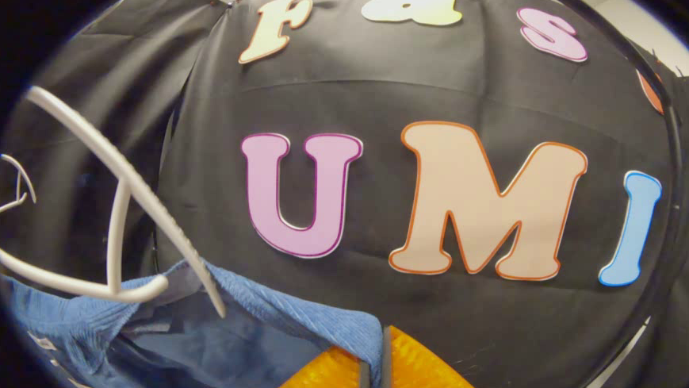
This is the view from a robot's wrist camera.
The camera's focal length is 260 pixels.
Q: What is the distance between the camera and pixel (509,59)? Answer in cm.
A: 37.4
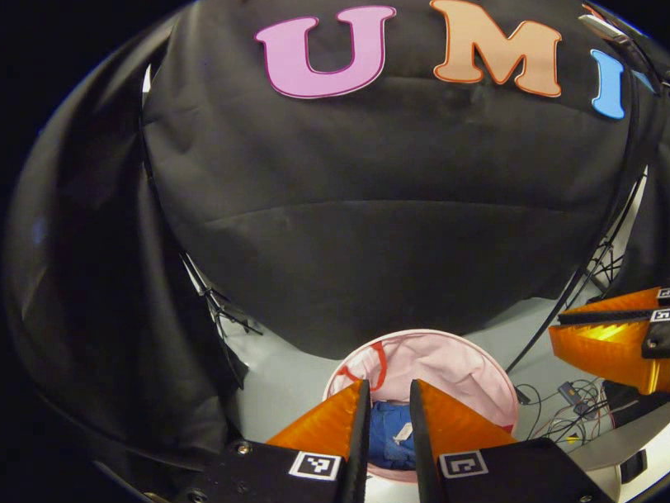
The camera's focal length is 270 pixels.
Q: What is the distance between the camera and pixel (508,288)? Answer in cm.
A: 69.1
